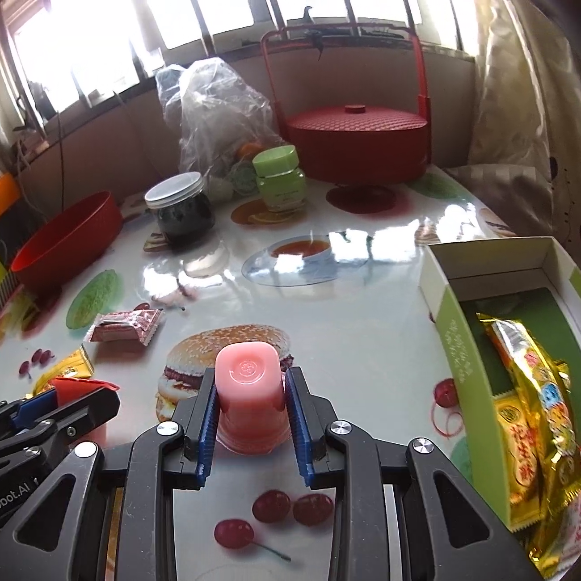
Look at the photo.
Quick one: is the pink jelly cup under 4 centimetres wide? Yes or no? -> Yes
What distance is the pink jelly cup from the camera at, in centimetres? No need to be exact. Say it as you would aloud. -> Nine centimetres
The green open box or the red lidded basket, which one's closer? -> The green open box
